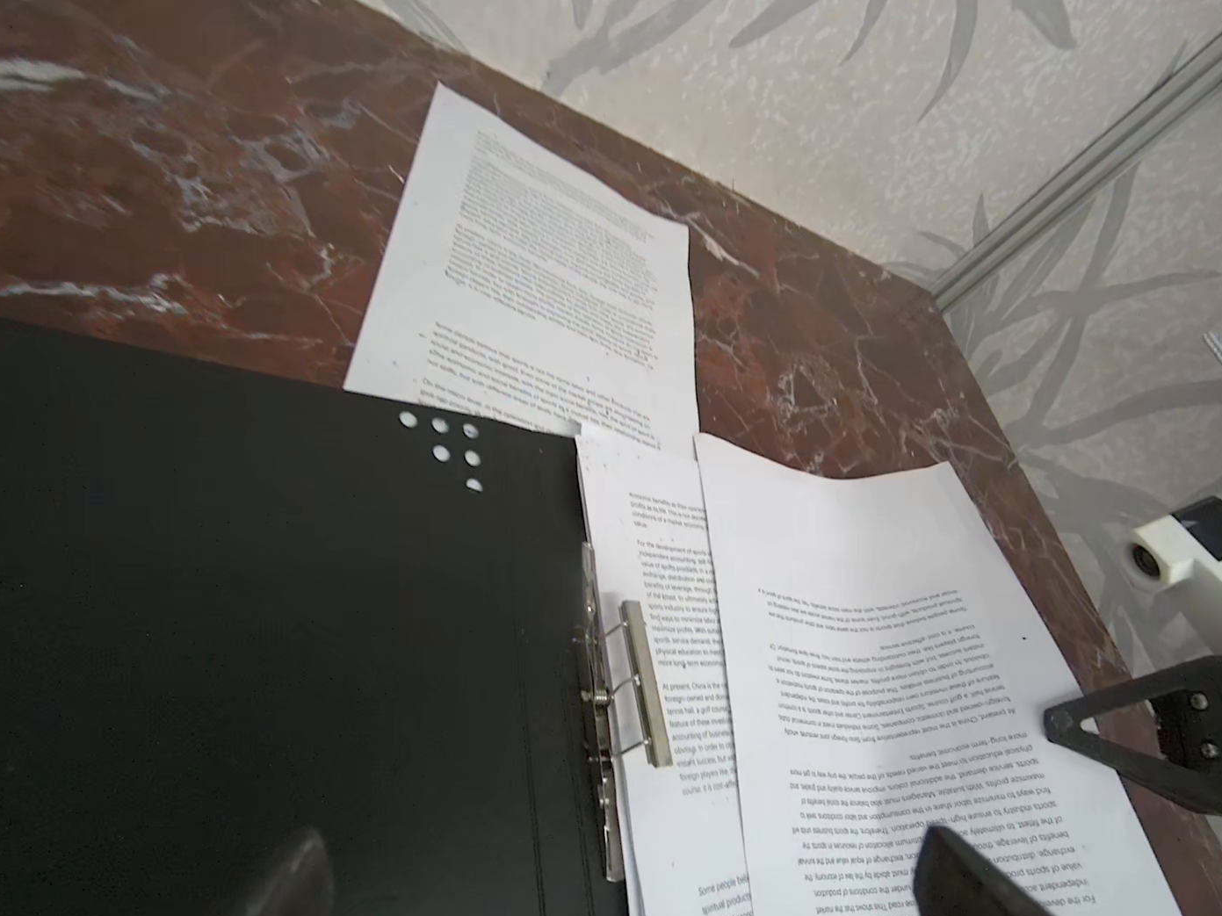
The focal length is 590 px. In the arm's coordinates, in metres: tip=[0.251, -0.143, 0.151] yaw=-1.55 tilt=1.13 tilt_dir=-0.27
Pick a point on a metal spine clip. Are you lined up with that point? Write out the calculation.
Metal spine clip: at (603, 689)
Where the gripper would land if it went straight down: (395, 906)
Offset right in the picture ~ 0.073 m
Offset up in the picture ~ 0.078 m
Picture right, in the arm's axes = (cos(yaw), sin(yaw)) = (cos(-1.55), sin(-1.55)) = (0.021, -1.000)
Picture up, in the arm's axes = (-sin(yaw), cos(yaw)) = (1.000, 0.021)
Move = offset right * picture right + offset up * picture up = 0.073 * (0.021, -1.000) + 0.078 * (1.000, 0.021) = (0.080, -0.071) m
Goal = tip + move = (0.251, -0.143) + (0.080, -0.071) = (0.331, -0.214) m
Length of the move = sqrt(0.080**2 + (-0.071)**2) = 0.107 m
Lined up (within 0.02 m)? 0.107 >= 0.02, so no
